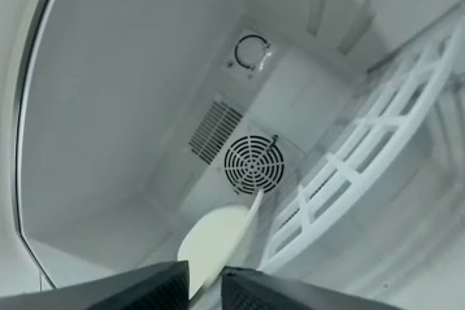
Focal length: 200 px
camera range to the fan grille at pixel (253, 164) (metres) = 0.25
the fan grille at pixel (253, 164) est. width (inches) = 3
